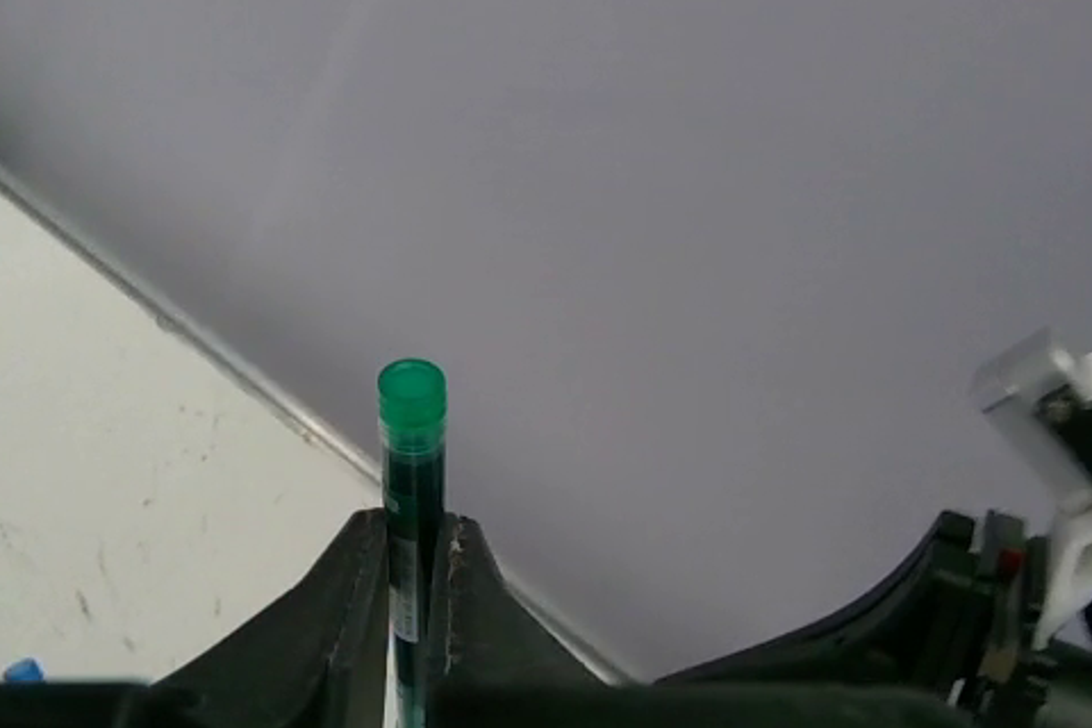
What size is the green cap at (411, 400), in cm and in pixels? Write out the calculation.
Real size ~ 1.3 cm
Edge pixels: (411, 360), (411, 451)
Apparent size = 451 - 360 = 91 px
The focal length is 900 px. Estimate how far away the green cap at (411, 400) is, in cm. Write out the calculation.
Depth = focal length * real size / apparent size = 900 * 1.3 / 91 = 12.9 cm
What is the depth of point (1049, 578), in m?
0.227
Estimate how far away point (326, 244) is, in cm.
52.1
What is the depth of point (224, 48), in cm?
48.5
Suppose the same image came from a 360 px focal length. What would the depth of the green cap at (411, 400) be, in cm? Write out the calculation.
Depth = focal length * real size / apparent size = 360 * 1.3 / 91 = 5.1 cm
